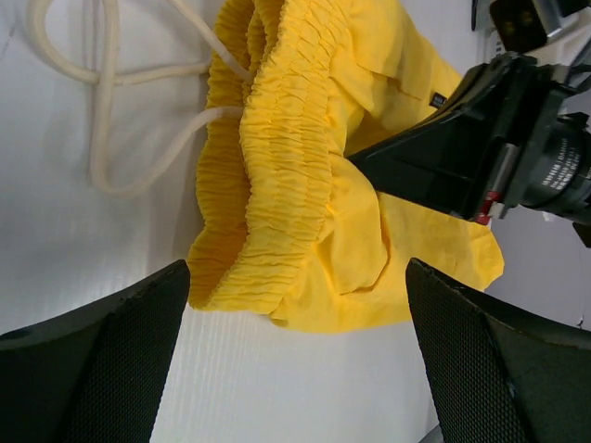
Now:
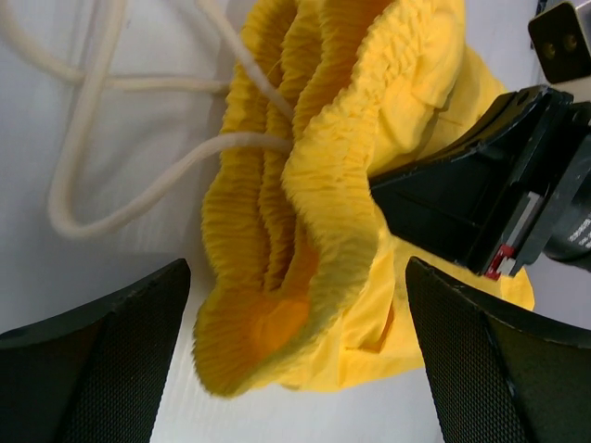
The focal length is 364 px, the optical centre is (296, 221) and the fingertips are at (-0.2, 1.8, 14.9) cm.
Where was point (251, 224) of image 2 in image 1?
[237, 184]
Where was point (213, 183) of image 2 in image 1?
[203, 150]
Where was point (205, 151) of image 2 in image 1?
[196, 124]
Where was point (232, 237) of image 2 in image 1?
[220, 194]
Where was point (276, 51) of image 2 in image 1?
[243, 42]
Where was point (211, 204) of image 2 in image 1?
[201, 166]
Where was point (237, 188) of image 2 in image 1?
[222, 153]
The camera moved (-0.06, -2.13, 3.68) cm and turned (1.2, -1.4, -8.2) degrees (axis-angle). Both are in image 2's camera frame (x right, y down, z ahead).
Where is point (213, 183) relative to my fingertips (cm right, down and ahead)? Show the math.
Match in image 1: (203, 150)
Lens distortion: small
With the camera's turn undone = (203, 150) rotated by (-1.2, 1.4, 8.2) degrees = (223, 146)
Shift in y = 146 - 183 = -37 px
Pixels from centre = 146 - 221 = -75 px
Depth = (focal length · move down - pixels from centre · move ahead) / shift = (364 · (-2.13) - (-75) · 3.68) / (-37) = (-775.32 - (-276)) / (-37) = -499.32 / (-37) = 13.5 cm
Right of the camera = (x - centre x) · depth / focal length = (213 - 296) · 13.5 / 364 = -3.1 cm
Down from the camera = (y - centre y) · depth / focal length = (183 - 221) · 13.5 / 364 = -1.4 cm
Offset = (right, down, depth) - fingertips = (-3.1, -1.4, 13.5) - (-0.2, 1.8, 14.9) = (-2.9, -3.2, -1.4) cm
Between the fingers? no
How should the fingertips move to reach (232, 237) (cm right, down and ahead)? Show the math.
Match in image 1: (220, 194)
Lens distortion: small
With the camera's turn undone = (220, 194) rotated by (-1.2, 1.4, 8.2) degrees = (233, 192)
Shift in y = 192 - 237 = -45 px
Pixels from centre = 192 - 221 = -29 px
Depth = (focal length · move down - pixels from centre · move ahead) / shift = (364 · (-2.13) - (-29) · 3.68) / (-45) = (-775.32 - (-106.72)) / (-45) = -668.6 / (-45) = 14.9 cm
Right of the camera = (x - centre x) · depth / focal length = (232 - 296) · 14.9 / 364 = -2.6 cm
Down from the camera = (y - centre y) · depth / focal length = (237 - 221) · 14.9 / 364 = 0.7 cm
Offset = (right, down, depth) - fingertips = (-2.6, 0.7, 14.9) - (-0.2, 1.8, 14.9) = (-2.4, -1.1, 0.0) cm
Between the fingers? maybe
